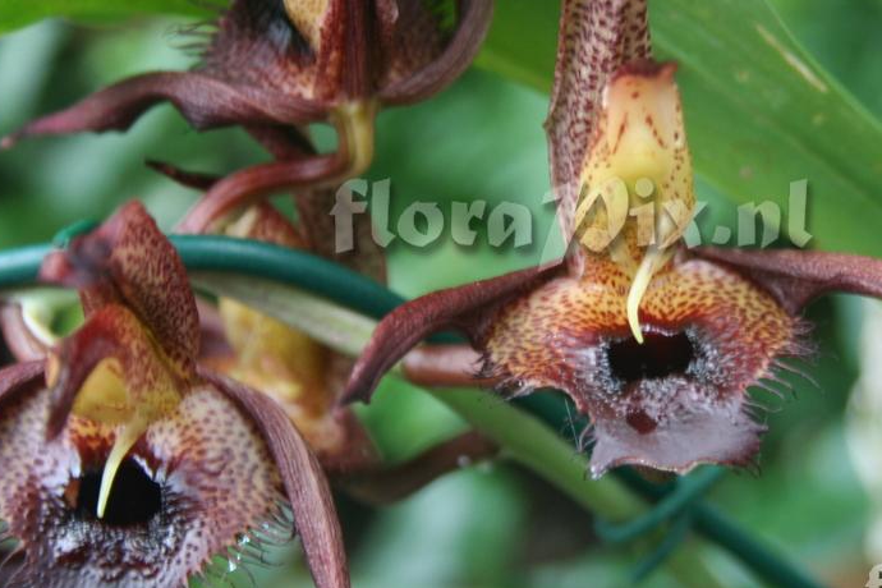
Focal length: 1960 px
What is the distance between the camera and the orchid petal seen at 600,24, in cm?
About 20.8 centimeters

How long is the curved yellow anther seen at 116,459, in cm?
About 1.0 centimeters

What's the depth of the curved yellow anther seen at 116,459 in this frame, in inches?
About 7.6 inches

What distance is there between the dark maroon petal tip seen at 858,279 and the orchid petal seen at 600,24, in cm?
About 3.9 centimeters

